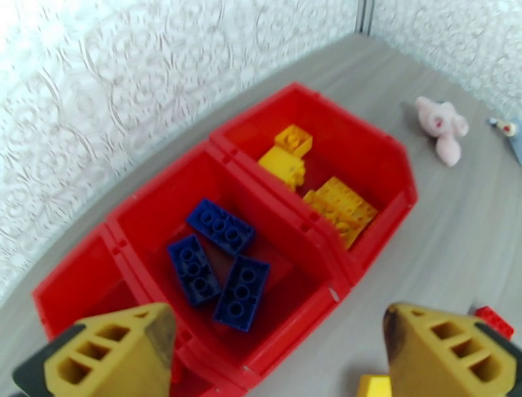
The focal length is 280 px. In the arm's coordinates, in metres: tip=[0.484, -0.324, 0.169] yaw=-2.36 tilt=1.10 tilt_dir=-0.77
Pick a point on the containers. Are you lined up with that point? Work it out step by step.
Containers: pixel (352, 141)
Where the gripper would land if lowered straight down: (280, 341)
Error right in the picture ≈ 0.076 m
Error up in the picture ≈ 0.186 m
Picture right, in the arm's axes = (cos(yaw), sin(yaw)) = (cos(-2.36), sin(-2.36)) = (-0.710, -0.704)
Picture up, in the arm's axes = (-sin(yaw), cos(yaw)) = (0.704, -0.710)
Move = error right × picture right + error up × picture up = 0.076 × (-0.710, -0.704) + 0.186 × (0.704, -0.710) = (0.077, -0.186) m
Target = tip + move = (0.484, -0.324) + (0.077, -0.186) = (0.561, -0.510) m
Distance to move = √(0.077² + (-0.186)²) = 0.201 m
Lined up (within 0.02 m)? 0.201 ≥ 0.02, so no
